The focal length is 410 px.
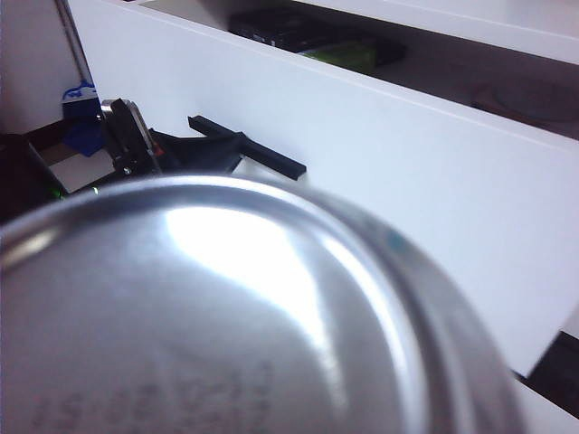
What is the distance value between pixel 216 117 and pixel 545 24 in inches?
11.89

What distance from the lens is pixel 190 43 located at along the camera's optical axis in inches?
14.70

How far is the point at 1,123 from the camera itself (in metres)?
2.081

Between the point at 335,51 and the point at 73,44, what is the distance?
2.151 m

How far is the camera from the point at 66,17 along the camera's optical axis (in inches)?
82.64

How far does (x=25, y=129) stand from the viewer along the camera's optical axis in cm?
220.0

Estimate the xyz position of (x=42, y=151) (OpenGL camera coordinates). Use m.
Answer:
(-1.447, 0.370, -2.378)

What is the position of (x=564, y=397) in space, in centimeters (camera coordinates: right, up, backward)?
(29.5, -19.8, -44.8)

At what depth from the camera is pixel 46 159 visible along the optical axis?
7.586 feet

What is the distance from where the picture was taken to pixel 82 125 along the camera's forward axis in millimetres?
2485

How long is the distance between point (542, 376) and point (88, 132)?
257.4cm

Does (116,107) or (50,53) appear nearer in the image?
(116,107)

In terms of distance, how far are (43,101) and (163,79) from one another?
2.188m

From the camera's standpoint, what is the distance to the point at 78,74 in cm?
229.8

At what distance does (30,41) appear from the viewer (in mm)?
2024

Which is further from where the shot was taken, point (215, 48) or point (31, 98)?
point (31, 98)

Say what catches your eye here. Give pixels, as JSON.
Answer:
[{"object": "can", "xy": [227, 316]}, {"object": "open drawer", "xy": [407, 163]}]
